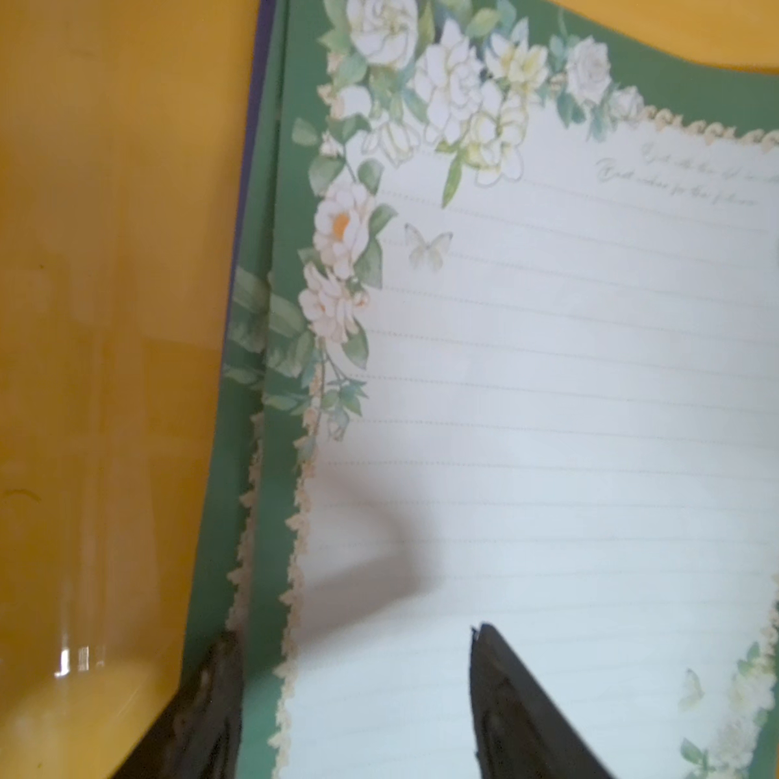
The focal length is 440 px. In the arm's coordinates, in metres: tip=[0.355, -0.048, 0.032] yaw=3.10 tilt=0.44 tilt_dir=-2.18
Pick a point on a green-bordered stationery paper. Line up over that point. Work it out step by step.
Green-bordered stationery paper: at (574, 250)
Going straight down, the gripper lands at: (349, 622)
Error right in the image: about 0.053 m
Error up in the image: about 0.081 m
Image right, in the arm's axes = (cos(yaw), sin(yaw)) = (cos(3.10), sin(3.10)) = (-0.999, 0.042)
Image up, in the arm's axes = (-sin(yaw), cos(yaw)) = (-0.042, -0.999)
Move = error right * image right + error up * image up = 0.053 * (-0.999, 0.042) + 0.081 * (-0.042, -0.999) = (-0.056, -0.079) m
New position = tip + move = (0.355, -0.048) + (-0.056, -0.079) = (0.299, -0.127) m
Length of the move = sqrt((-0.056)^2 + (-0.079)^2) = 0.097 m
Lined up to begin with (within 0.02 m)? 0.097 >= 0.02, so no
